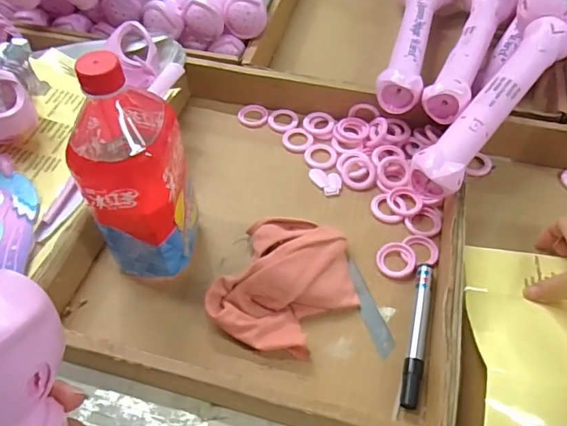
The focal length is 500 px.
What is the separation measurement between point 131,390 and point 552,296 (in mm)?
382

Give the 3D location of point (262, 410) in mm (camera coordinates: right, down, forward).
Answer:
(-15, 144, 363)

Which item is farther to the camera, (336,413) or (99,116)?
(99,116)

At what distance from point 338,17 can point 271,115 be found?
0.245m

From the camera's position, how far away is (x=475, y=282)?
19.15 inches

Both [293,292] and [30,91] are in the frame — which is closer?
[293,292]

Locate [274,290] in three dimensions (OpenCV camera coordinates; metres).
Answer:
(-0.008, 0.068, 0.437)

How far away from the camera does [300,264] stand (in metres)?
0.448

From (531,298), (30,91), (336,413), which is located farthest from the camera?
(30,91)

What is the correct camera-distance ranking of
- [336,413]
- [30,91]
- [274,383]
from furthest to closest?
[30,91], [274,383], [336,413]

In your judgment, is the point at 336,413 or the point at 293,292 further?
the point at 293,292

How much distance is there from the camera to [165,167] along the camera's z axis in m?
0.386

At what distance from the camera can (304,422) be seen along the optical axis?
359 millimetres

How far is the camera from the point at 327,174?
0.561 meters

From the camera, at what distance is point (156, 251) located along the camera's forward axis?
44.0 cm

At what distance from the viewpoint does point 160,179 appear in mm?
383

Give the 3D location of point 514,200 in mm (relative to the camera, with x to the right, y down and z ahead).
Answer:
(256, -14, 552)

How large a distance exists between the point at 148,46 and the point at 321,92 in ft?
0.704

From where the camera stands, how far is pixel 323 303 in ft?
1.474

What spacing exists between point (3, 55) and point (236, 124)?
25.9 centimetres

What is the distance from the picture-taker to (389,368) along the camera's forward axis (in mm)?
426

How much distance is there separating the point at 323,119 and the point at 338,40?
17.3cm

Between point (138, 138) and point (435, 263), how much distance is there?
0.301 m
